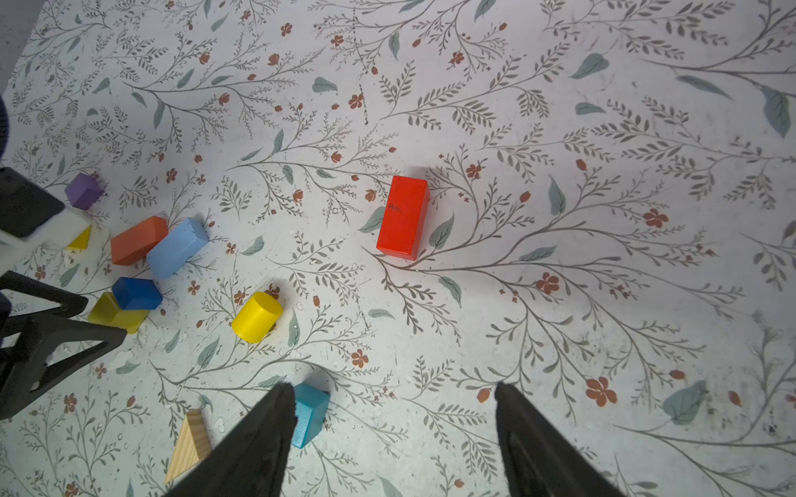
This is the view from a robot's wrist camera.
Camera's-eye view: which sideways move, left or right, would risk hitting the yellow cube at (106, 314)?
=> left
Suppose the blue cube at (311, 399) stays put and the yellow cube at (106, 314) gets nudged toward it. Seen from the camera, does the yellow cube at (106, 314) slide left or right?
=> right
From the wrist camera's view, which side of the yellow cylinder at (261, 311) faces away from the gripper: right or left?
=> left
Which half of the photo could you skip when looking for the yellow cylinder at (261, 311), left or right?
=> right
